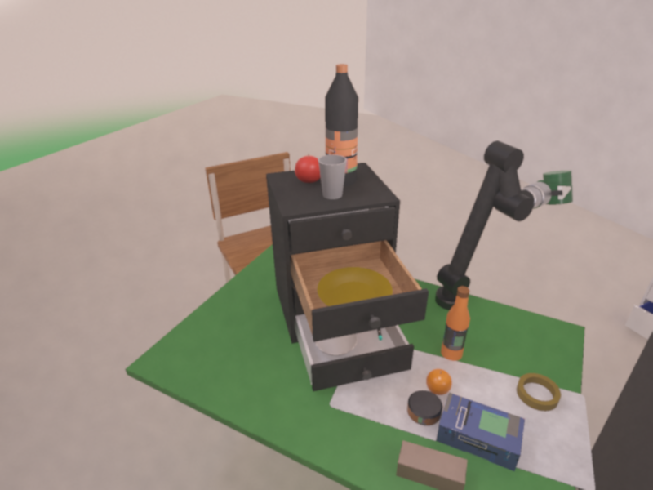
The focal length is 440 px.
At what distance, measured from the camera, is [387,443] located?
3.429 feet

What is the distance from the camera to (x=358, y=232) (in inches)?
45.70

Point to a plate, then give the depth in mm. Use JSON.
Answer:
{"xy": [352, 286], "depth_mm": 1183}

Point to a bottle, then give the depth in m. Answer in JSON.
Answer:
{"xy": [456, 327], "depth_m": 1.191}

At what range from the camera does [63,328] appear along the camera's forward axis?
93.99 inches

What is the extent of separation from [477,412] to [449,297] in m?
0.456

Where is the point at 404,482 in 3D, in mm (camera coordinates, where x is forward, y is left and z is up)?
(967, -170, -517)

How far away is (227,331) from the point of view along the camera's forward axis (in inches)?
53.96

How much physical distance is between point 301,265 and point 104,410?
132.6 cm

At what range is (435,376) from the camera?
113.6 cm

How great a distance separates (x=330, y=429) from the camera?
107.8 centimetres

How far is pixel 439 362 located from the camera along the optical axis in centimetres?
125.4

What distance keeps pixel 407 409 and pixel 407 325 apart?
0.327m

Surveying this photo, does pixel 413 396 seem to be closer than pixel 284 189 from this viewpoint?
Yes

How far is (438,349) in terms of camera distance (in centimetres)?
129.9

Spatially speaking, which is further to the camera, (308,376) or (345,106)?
(308,376)

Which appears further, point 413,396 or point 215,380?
point 215,380

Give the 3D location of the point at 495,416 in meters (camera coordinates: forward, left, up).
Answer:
(1.032, -0.394, -0.398)

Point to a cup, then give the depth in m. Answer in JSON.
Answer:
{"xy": [332, 175], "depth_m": 1.124}

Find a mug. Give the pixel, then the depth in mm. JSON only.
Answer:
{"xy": [557, 181], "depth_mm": 1396}

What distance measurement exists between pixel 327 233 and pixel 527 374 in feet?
2.141
